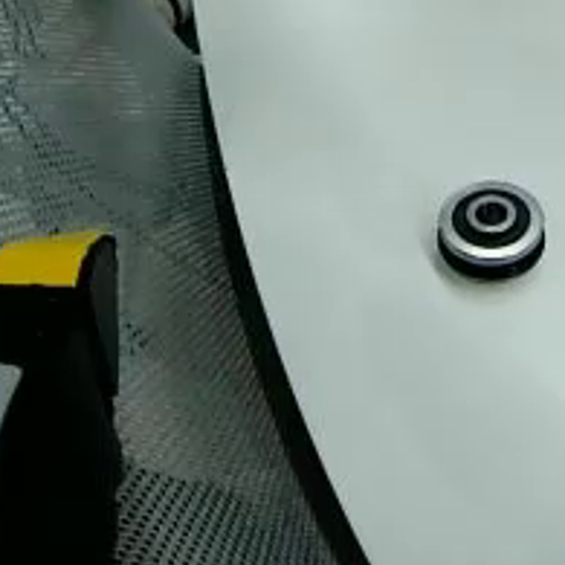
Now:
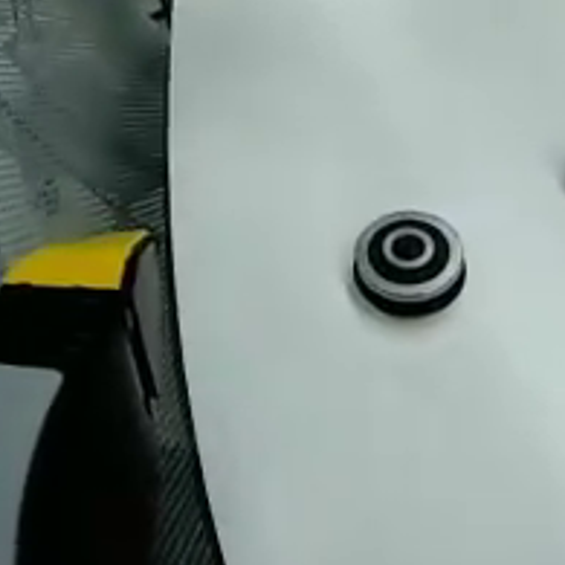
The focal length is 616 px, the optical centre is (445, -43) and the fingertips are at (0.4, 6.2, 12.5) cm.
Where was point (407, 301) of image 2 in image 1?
[495, 265]
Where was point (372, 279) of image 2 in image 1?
[459, 247]
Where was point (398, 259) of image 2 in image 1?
[482, 225]
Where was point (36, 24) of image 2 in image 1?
[39, 49]
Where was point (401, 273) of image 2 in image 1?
[487, 238]
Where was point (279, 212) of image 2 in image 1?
[347, 199]
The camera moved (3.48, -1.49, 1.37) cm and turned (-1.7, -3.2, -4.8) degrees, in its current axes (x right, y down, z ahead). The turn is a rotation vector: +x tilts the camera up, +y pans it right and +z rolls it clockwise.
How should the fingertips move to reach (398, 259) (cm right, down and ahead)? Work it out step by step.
In image 1: (482, 225)
Lens distortion: large, but it mostly cancels out here
Without the rotation = (482, 225) rotated by (1.7, 3.2, 4.8) degrees = (494, 208)
Parallax in x = 494 - 398 = 96 px
Pixels from centre = 494 - 445 = 49 px
Depth = (focal length * move right - pixels from centre * move ahead) / parallax = (616 * 3.48 - 49 * 1.37) / 96 = (2143.68 - 67.13) / 96 = 2076.55 / 96 = 21.6 cm
Right of the camera ≈ -1.8 cm
Down from the camera ≈ 11.6 cm
From the fingertips = (right, down, depth) - fingertips = (-1.8, 11.6, 21.6) - (0.4, 6.2, 12.5) = (-2.2, 5.4, 9.1) cm
If I closed now, would that point be between the fingertips? no
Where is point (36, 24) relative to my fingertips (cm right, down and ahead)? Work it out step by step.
In image 1: (39, 49)
Lens distortion: too large to triangulate
Depth ≈ 24.5 cm
Right of the camera ≈ -19.5 cm
Down from the camera ≈ 3.2 cm
From the fingertips = (right, down, depth) - fingertips = (-19.5, 3.2, 24.5) - (0.4, 6.2, 12.5) = (-19.9, -3.0, 12.0) cm
If I closed now, would that point be between the fingertips? no
